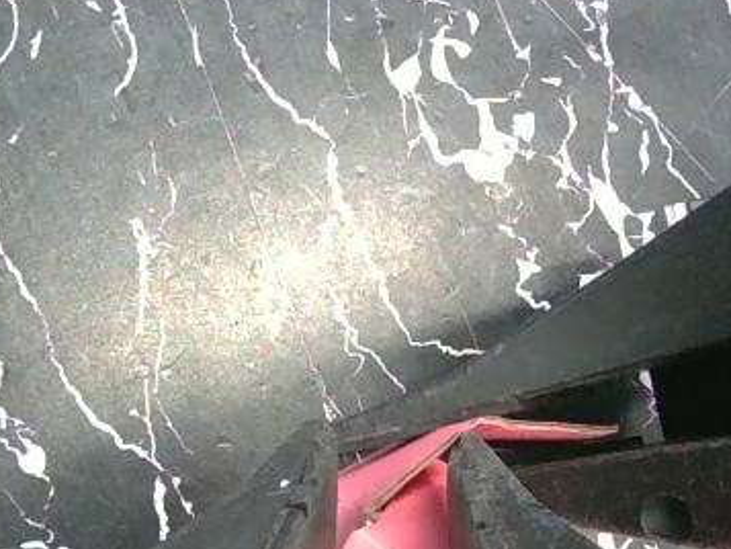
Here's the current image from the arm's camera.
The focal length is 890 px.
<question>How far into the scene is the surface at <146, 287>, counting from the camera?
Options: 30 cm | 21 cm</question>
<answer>21 cm</answer>
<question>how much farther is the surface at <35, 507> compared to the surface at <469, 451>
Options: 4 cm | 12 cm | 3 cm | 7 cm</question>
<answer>7 cm</answer>
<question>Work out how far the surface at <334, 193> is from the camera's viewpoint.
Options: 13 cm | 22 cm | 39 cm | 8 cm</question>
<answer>22 cm</answer>
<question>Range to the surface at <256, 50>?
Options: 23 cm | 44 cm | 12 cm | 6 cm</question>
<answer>23 cm</answer>
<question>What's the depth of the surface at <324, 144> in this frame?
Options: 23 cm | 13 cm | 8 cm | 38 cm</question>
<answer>23 cm</answer>
